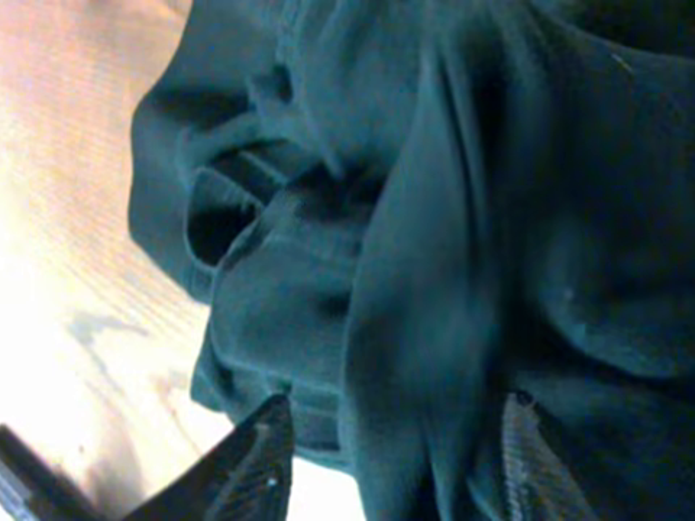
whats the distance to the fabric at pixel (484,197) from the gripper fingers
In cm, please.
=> Approximately 6.8 centimeters.
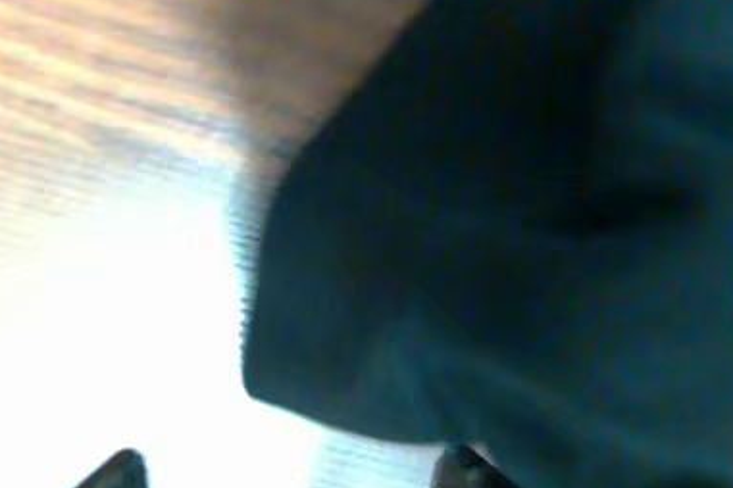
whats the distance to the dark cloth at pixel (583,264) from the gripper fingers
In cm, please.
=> Approximately 13.0 centimeters.
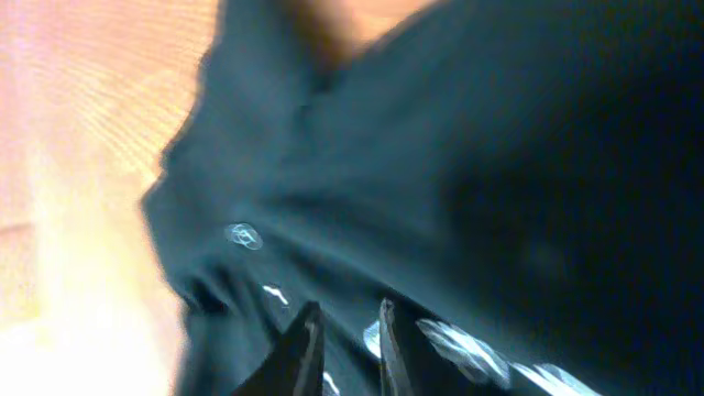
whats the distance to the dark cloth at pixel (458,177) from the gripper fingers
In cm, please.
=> Approximately 5.6 centimeters.
